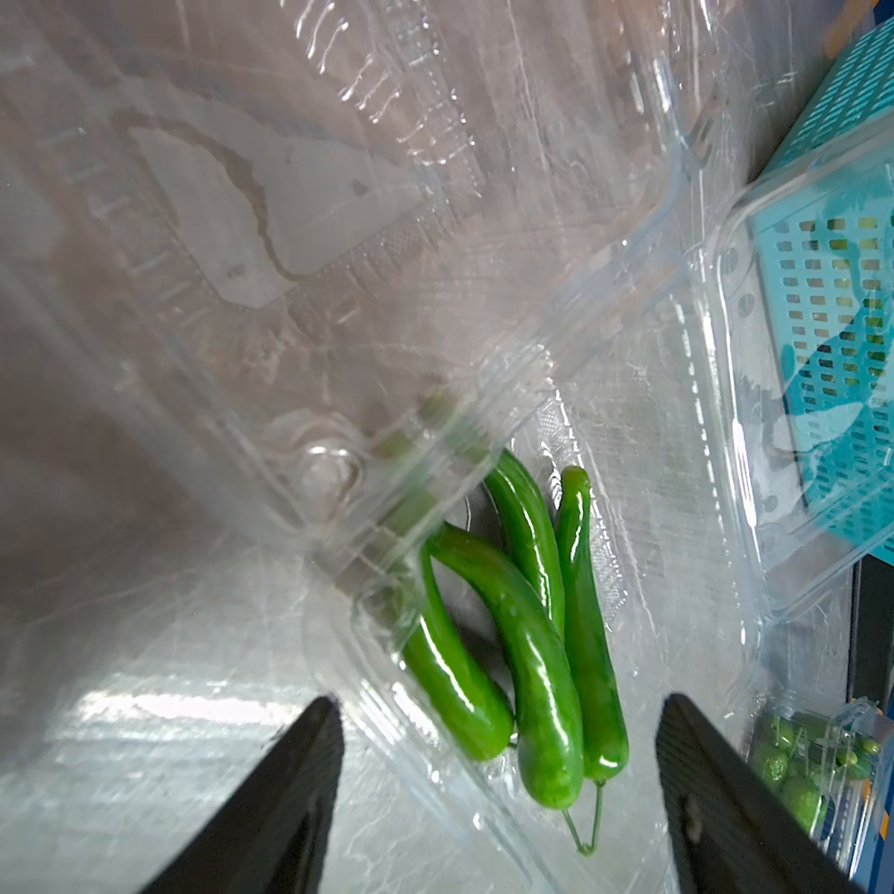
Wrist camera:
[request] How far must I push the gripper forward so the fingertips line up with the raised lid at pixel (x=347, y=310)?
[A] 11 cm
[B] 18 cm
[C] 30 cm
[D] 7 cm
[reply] D
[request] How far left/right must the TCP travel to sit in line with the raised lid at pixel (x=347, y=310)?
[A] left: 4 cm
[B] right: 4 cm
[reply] A
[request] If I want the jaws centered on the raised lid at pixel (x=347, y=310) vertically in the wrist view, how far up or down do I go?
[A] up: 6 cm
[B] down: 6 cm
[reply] A
